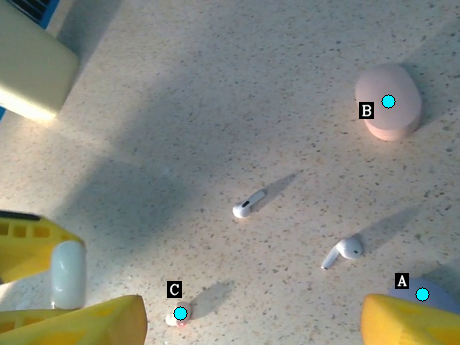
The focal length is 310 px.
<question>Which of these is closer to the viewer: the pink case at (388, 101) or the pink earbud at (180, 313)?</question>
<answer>pink case</answer>
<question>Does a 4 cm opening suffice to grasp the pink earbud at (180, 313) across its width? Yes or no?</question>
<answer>Yes</answer>
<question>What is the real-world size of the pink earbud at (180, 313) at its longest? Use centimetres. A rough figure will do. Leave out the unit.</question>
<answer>3</answer>
